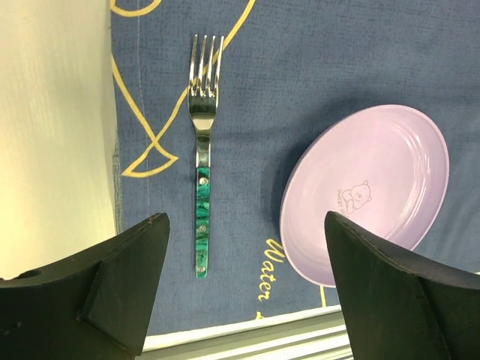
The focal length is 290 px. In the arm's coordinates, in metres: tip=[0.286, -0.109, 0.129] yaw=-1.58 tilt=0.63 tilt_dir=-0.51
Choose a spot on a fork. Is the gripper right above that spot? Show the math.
Fork: at (202, 157)
Spot straight below the gripper: (205, 164)
Offset right in the image ~ -0.001 m
Offset up in the image ~ 0.006 m
Image right, in the arm's axes = (cos(yaw), sin(yaw)) = (cos(-1.58), sin(-1.58)) = (-0.009, -1.000)
Image up, in the arm's axes = (-sin(yaw), cos(yaw)) = (1.000, -0.009)
Move = offset right * image right + offset up * image up = -0.001 * (-0.009, -1.000) + 0.006 * (1.000, -0.009) = (0.006, 0.001) m
Target = tip + move = (0.286, -0.109) + (0.006, 0.001) = (0.292, -0.108) m
Length of the move = sqrt(0.006**2 + 0.001**2) = 0.006 m
Lined up (within 0.02 m)? 0.006 < 0.02, so yes
